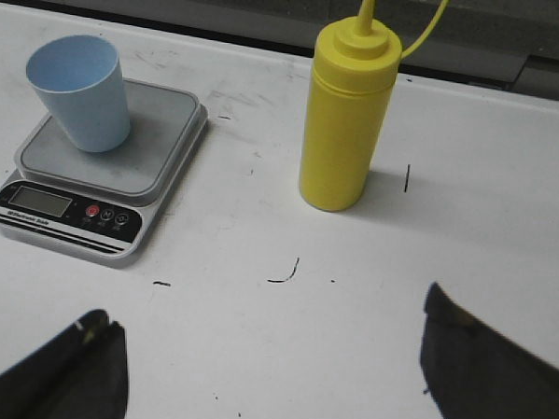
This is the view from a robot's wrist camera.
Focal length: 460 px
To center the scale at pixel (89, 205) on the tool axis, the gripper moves 0.162 meters left and 0.070 meters down.
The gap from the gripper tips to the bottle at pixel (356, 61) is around 0.249 meters.
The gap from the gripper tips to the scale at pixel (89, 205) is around 0.344 meters.
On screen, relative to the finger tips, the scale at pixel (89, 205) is higher.
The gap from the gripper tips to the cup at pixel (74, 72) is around 0.376 meters.
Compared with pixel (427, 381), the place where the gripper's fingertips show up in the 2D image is higher.
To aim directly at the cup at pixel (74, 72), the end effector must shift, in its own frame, up.
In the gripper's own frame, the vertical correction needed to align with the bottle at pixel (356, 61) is 0.057 meters up.
